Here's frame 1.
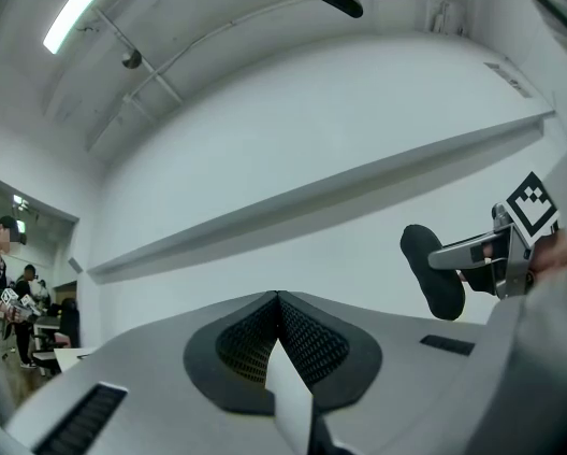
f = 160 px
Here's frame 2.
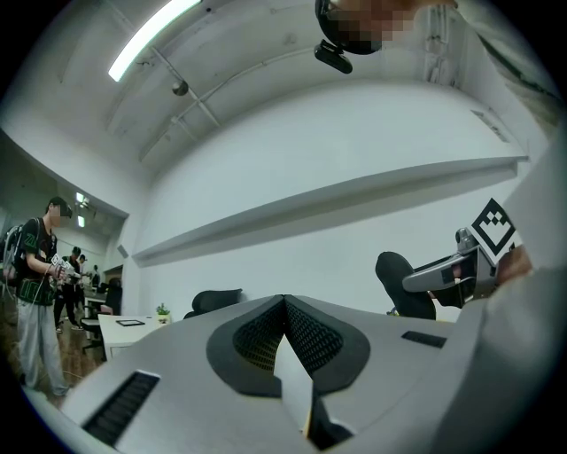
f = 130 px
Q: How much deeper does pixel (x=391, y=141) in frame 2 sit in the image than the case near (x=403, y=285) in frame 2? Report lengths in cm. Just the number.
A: 43.1
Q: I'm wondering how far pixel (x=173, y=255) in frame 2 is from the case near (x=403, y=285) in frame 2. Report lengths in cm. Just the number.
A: 161.2
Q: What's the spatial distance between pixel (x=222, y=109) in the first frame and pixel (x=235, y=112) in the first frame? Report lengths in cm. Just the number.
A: 17.9
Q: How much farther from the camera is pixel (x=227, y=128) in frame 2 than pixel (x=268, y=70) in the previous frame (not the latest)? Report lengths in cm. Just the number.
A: 33.7
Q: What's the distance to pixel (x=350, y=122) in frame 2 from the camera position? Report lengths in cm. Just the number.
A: 73.3
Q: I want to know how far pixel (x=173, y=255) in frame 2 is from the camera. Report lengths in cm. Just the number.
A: 110.5
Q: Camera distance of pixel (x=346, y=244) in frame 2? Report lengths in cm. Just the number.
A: 64.6
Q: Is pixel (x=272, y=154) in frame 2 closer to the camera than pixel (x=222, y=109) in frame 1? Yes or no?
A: yes
